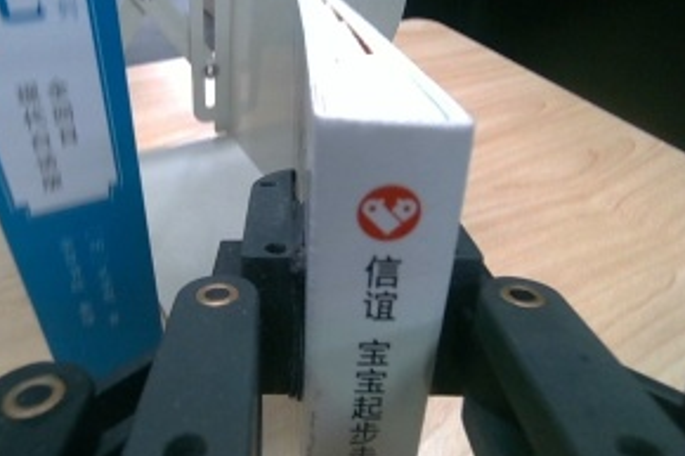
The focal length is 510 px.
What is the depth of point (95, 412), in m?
0.061
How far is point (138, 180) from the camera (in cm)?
10.6
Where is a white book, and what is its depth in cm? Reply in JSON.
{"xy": [388, 131], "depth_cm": 5.9}
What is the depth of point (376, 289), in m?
0.068
